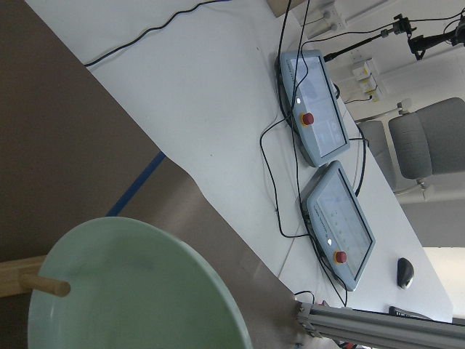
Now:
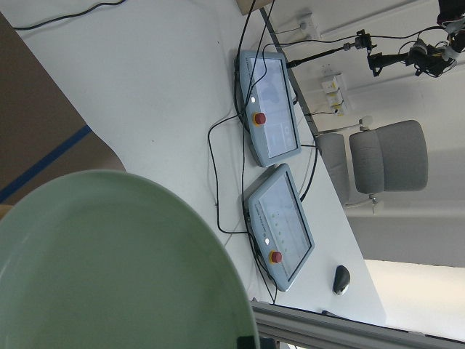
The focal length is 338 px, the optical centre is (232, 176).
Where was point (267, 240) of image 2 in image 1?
[329, 240]
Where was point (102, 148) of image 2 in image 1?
[176, 171]
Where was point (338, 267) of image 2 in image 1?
[399, 260]
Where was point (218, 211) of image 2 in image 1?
[279, 217]
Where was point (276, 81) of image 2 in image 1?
[317, 79]
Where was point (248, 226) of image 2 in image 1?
[309, 228]
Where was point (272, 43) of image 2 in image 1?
[307, 41]
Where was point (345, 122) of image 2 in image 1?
[381, 107]
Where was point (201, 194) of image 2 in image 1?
[261, 202]
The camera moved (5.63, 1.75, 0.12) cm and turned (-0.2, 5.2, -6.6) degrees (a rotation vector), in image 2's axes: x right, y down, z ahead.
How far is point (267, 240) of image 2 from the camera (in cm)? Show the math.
Same point in image 1: (329, 240)
Lens distortion: small
Corrected for the turn = (329, 240) rotated by (0.2, -5.2, 6.6) degrees = (289, 246)
Shift in x = 289 - 267 = 22 px
Pixels from centre = 289 - 232 = 57 px
Depth = (focal length · move right - pixels from centre · move ahead) / shift = (338 · 5.63 - 57 · 0.12) / 22 = (1902.94 - 6.84) / 22 = 1896.1 / 22 = 86.2 cm
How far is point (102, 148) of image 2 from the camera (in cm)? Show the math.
Same point in image 1: (176, 171)
Lens distortion: small
Corrected for the turn = (176, 171) rotated by (0.2, -5.2, 6.6) degrees = (145, 161)
Shift in x = 145 - 102 = 43 px
Pixels from centre = 145 - 232 = -87 px
Depth = (focal length · move right - pixels from centre · move ahead) / shift = (338 · 5.63 - (-87) · 0.12) / 43 = (1902.94 - (-10.44)) / 43 = 1913.38 / 43 = 44.5 cm
